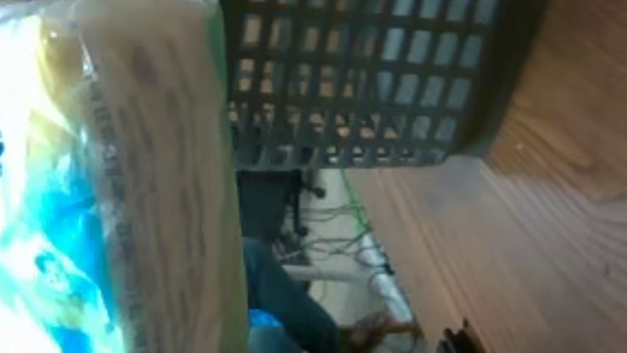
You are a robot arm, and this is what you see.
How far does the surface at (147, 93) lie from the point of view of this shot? 76 mm.
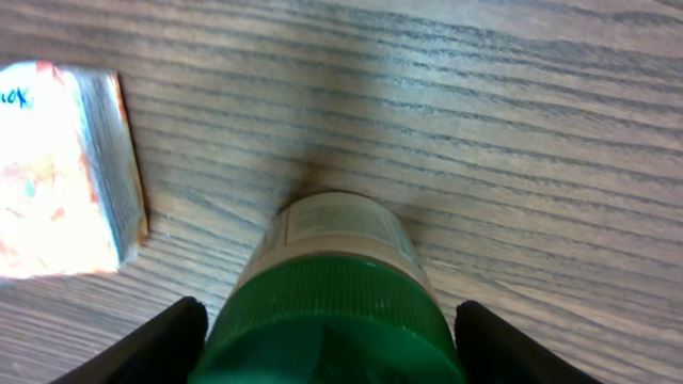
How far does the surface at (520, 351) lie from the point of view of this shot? 66 mm.
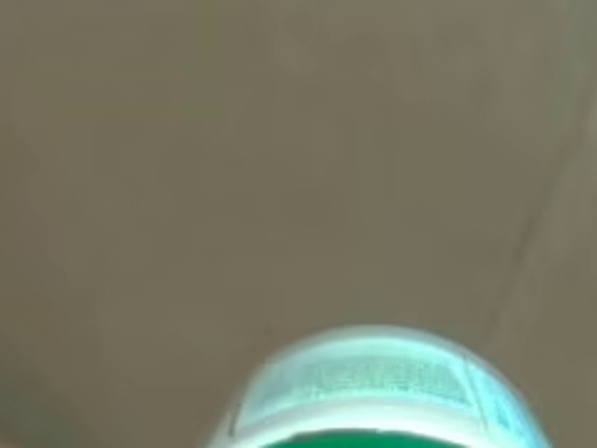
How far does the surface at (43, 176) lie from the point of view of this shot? 358 mm.
